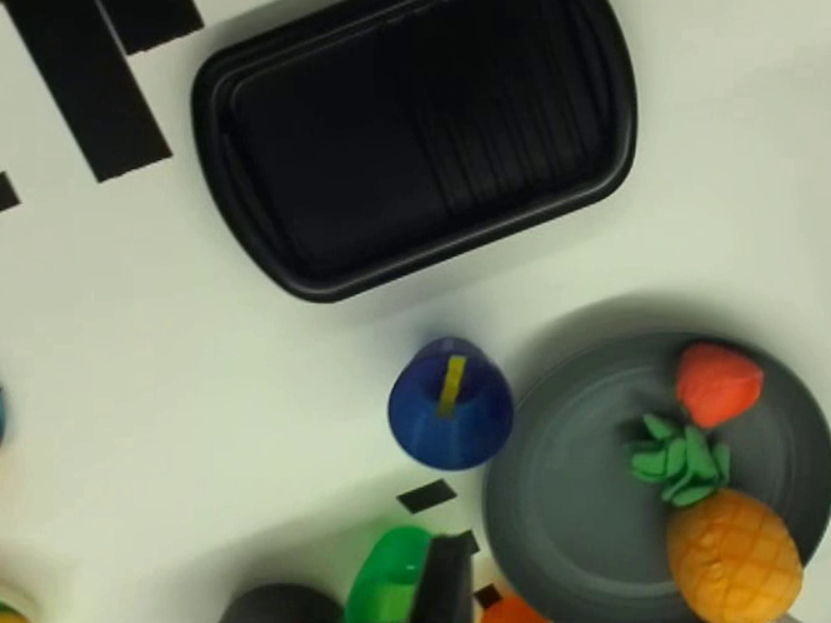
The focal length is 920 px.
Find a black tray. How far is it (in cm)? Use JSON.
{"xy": [414, 124], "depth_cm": 56.8}
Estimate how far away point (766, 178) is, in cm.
60.1
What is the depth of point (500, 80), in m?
0.562
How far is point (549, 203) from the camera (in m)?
0.570
